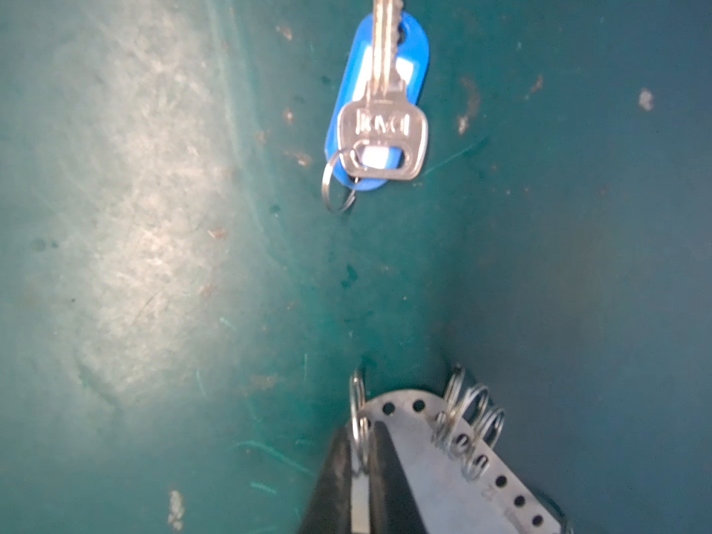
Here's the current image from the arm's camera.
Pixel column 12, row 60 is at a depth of 8.4 cm.
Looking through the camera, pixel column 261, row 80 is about 9.2 cm away.
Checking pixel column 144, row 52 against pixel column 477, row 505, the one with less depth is pixel column 144, row 52.
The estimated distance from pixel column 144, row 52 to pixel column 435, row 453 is 13.8 cm.
